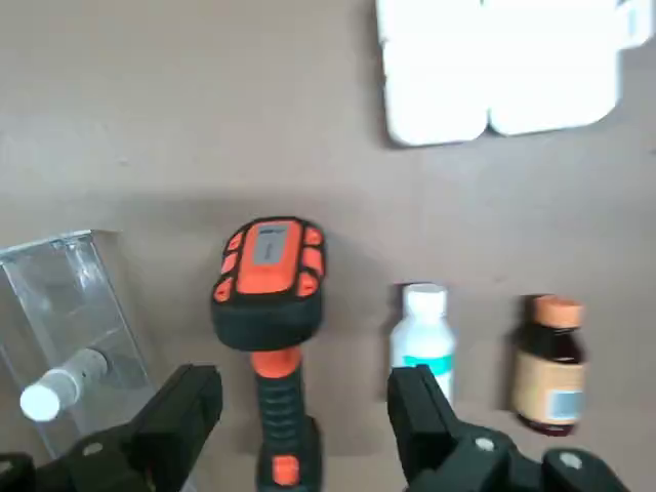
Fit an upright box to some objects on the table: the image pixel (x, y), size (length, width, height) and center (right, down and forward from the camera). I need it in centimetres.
1. white plastic container: [65, 385], [2.5, 2.4, 5.9], [-18.3, 9.5, 28.0] cm
2. brown bottle: [548, 382], [9.5, 3.6, 3.7], [15.9, 8.4, 28.5] cm

